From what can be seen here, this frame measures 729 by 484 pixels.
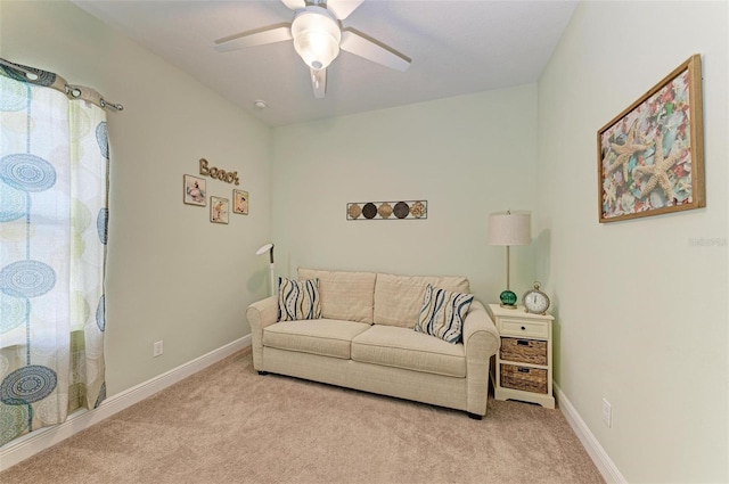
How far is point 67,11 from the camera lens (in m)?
1.74

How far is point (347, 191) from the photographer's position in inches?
129

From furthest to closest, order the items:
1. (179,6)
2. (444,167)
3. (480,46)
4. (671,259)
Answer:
(444,167), (480,46), (179,6), (671,259)

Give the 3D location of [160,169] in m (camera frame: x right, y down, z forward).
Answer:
(-1.69, -0.60, 2.31)

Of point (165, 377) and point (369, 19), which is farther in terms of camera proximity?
point (165, 377)

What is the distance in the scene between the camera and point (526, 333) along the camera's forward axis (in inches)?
83.0

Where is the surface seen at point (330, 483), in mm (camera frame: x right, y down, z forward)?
(-170, 1225, 1419)

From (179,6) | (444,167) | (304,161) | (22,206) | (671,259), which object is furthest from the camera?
(304,161)

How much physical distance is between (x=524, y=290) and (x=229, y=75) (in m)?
3.37

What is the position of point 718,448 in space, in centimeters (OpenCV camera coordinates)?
(108, 63, 86)

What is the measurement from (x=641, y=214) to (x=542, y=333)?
3.94ft

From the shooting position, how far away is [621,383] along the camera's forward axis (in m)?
1.34

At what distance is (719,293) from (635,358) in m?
0.54

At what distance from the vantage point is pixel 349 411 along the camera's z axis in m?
2.02

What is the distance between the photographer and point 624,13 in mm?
1321

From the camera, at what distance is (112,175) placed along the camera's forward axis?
77.9 inches

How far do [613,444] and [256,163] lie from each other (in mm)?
3777

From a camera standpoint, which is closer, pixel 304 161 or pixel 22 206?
pixel 22 206

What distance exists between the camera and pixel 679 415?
3.29ft

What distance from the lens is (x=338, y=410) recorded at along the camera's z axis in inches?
80.1

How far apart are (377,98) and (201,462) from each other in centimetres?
319

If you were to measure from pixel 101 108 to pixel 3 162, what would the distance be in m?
0.63

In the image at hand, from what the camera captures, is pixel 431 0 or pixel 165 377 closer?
pixel 431 0
